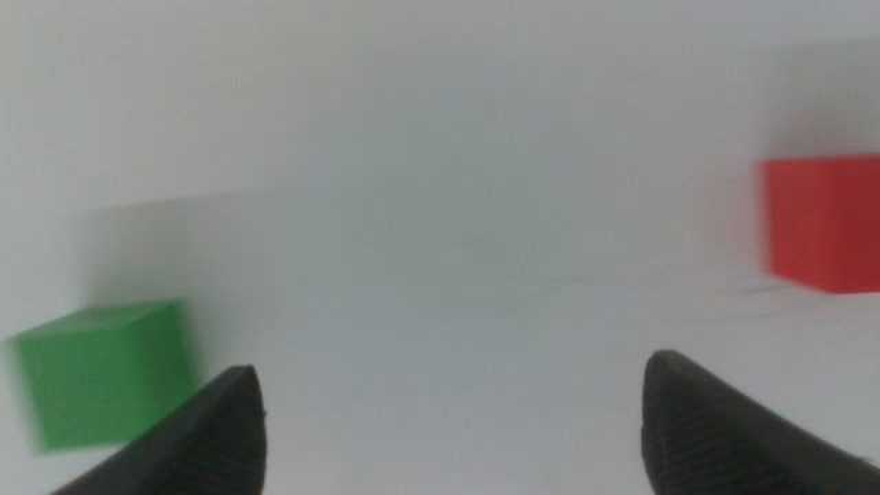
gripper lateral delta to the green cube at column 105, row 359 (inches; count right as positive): -5.3
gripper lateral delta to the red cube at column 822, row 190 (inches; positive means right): 5.4
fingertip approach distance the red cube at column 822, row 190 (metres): 0.121
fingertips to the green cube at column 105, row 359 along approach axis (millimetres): 114
